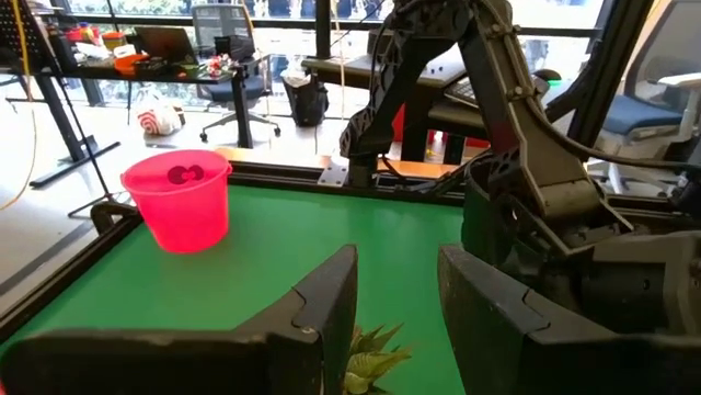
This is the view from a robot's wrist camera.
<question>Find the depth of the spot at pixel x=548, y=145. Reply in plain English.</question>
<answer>Maybe 0.29 metres.</answer>
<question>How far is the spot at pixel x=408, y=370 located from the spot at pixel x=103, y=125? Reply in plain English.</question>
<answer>I get 3.75 metres.</answer>
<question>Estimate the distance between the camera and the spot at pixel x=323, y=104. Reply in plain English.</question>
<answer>It's about 3.23 metres away.</answer>
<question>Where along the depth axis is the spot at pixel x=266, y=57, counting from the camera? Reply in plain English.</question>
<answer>2.48 metres, roughly.</answer>
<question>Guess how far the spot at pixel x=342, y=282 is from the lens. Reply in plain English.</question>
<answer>That's 0.08 metres.</answer>
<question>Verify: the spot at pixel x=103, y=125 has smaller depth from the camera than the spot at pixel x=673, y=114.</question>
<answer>No.</answer>
